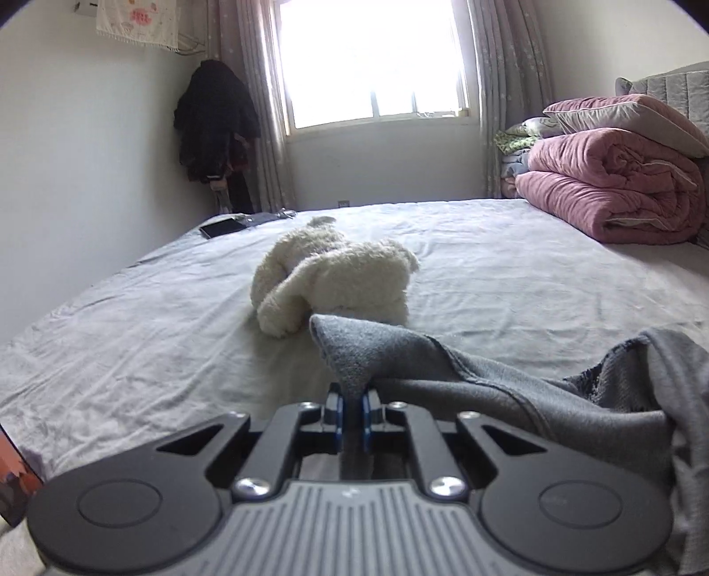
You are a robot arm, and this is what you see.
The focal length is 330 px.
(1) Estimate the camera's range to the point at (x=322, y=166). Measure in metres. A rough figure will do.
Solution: 2.17
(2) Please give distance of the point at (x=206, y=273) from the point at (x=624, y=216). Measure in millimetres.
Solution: 1089
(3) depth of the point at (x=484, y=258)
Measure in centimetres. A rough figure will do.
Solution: 61
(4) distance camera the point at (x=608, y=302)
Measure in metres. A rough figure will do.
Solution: 0.39
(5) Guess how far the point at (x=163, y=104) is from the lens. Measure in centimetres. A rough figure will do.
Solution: 163
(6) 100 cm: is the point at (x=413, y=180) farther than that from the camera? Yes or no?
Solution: Yes.
